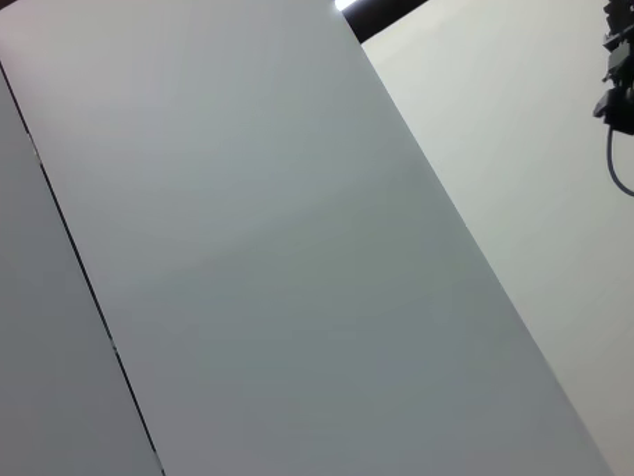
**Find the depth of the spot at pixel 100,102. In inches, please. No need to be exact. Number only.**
42

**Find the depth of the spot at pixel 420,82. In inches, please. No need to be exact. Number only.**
110

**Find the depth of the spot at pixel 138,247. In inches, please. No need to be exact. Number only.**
40

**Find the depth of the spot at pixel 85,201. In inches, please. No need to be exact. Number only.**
42

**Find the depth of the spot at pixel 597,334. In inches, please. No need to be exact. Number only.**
93

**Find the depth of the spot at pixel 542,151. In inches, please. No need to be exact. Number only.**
100

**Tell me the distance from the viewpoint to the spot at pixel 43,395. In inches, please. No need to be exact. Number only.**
33

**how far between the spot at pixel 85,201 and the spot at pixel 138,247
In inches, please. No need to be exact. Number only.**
4

